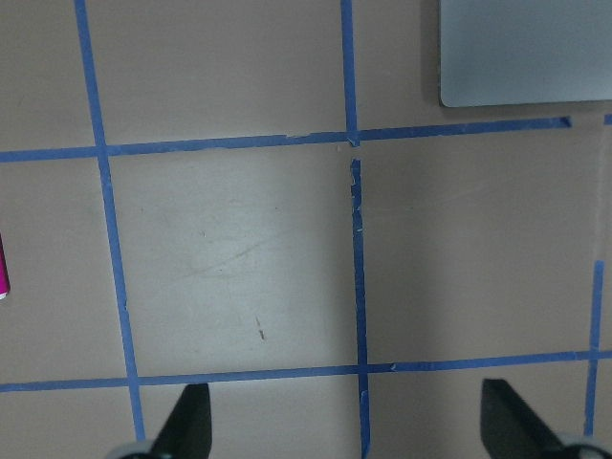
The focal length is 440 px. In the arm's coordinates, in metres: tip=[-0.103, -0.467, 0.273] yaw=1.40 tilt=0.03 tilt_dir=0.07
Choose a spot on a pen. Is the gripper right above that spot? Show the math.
Pen: at (3, 267)
Going straight down, the gripper lands at: (321, 248)
Offset right in the picture ≈ -0.318 m
Offset up in the picture ≈ -0.012 m
Picture right, in the arm's axes = (cos(yaw), sin(yaw)) = (cos(1.40), sin(1.40)) = (0.170, 0.985)
Picture up, in the arm's axes = (-sin(yaw), cos(yaw)) = (-0.985, 0.170)
Move = offset right × picture right + offset up × picture up = -0.318 × (0.170, 0.985) + (-0.012) × (-0.985, 0.170) = (-0.042, -0.315) m
New position = tip + move = (-0.103, -0.467) + (-0.042, -0.315) = (-0.145, -0.782) m
Length of the move = √((-0.042)² + (-0.315)²) = 0.318 m
Lined up (within 0.02 m)? 0.318 ≥ 0.02, so no
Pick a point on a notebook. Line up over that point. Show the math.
Notebook: at (526, 49)
Going straight down, the gripper lands at: (321, 248)
Offset right in the picture ≈ 0.187 m
Offset up in the picture ≈ 0.182 m
Picture right, in the arm's axes = (cos(yaw), sin(yaw)) = (cos(1.40), sin(1.40)) = (0.170, 0.985)
Picture up, in the arm's axes = (-sin(yaw), cos(yaw)) = (-0.985, 0.170)
Move = offset right × picture right + offset up × picture up = 0.187 × (0.170, 0.985) + 0.182 × (-0.985, 0.170) = (-0.147, 0.215) m
New position = tip + move = (-0.103, -0.467) + (-0.147, 0.215) = (-0.250, -0.252) m
Length of the move = √((-0.147)² + 0.215²) = 0.260 m
Lined up already (within 0.02 m)? 0.260 ≥ 0.02, so no
